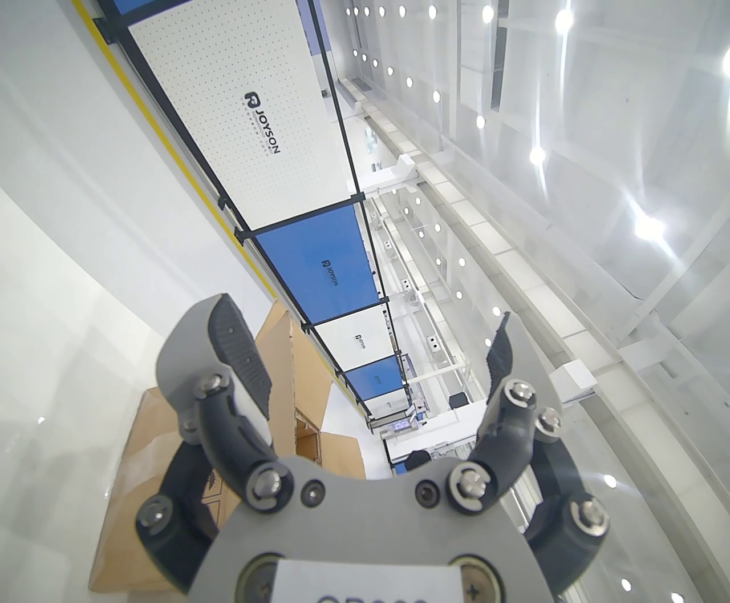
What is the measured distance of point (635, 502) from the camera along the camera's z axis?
504.1 centimetres

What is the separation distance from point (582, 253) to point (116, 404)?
24.872 ft

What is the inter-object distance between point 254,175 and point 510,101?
21.070 feet

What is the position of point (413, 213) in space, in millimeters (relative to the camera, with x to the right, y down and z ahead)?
(1430, -2999, 9306)

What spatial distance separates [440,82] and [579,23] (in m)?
4.068

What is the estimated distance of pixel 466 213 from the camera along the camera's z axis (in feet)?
26.312

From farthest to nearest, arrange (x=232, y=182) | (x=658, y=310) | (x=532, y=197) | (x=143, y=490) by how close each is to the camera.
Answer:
(x=532, y=197) → (x=658, y=310) → (x=232, y=182) → (x=143, y=490)

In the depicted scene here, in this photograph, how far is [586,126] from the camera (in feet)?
14.967

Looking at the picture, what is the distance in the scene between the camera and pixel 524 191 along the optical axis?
263.54 inches

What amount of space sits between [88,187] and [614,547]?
9.457m

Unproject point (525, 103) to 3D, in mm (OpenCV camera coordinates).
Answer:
(3220, -4167, 5463)

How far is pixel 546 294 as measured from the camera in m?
6.646

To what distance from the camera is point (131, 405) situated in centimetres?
35.7

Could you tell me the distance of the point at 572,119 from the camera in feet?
15.522

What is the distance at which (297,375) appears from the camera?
0.512 metres

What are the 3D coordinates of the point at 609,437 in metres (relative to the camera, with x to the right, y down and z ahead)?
(5.297, 3.040, 5.717)

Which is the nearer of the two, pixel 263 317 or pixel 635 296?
pixel 263 317

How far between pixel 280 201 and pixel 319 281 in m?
0.975

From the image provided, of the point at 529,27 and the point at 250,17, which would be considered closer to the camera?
the point at 250,17

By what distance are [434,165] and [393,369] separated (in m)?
7.280

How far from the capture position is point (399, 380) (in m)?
5.105

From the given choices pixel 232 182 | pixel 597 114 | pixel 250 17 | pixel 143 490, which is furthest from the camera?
pixel 597 114
